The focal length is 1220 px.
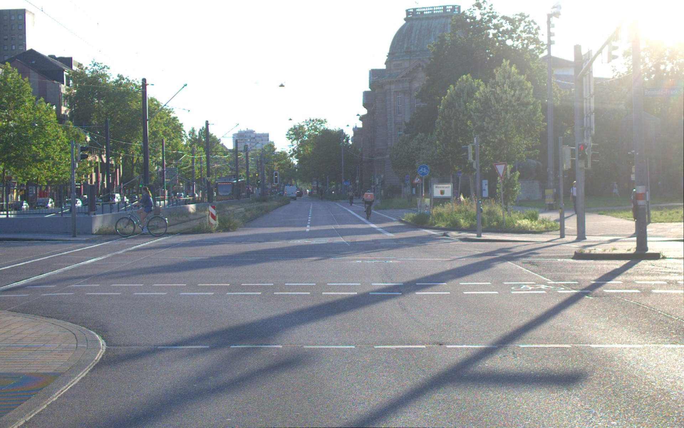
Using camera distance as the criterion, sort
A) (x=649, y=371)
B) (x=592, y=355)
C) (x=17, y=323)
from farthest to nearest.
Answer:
(x=17, y=323)
(x=592, y=355)
(x=649, y=371)

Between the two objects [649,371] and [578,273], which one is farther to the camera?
[578,273]

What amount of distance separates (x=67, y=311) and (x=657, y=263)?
1364 cm

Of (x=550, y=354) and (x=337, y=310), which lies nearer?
(x=550, y=354)

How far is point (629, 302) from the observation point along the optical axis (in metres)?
16.8

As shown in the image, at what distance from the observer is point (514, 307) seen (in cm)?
1614

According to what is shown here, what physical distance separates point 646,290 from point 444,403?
10.3 m

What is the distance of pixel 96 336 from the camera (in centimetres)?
1269

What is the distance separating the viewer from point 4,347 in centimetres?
1188

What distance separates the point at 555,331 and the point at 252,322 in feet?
11.5

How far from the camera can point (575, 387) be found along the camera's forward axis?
31.4ft

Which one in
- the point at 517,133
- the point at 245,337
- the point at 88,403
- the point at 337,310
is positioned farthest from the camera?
the point at 517,133

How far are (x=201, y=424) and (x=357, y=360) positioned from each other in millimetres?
3384

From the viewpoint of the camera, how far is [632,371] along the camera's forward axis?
410 inches

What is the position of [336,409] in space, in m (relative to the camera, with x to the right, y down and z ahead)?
(-0.02, 1.40, 8.59)

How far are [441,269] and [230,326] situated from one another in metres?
10.3

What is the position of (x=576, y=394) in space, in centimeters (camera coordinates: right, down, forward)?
(183, 142, 942)

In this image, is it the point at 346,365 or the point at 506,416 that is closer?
the point at 506,416

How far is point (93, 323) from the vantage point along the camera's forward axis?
14349 millimetres

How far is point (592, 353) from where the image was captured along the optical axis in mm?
11756

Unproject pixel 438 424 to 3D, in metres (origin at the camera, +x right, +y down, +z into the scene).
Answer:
(0.65, 1.40, 8.01)

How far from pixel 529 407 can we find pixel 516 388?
84 centimetres

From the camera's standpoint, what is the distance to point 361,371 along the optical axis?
1047cm
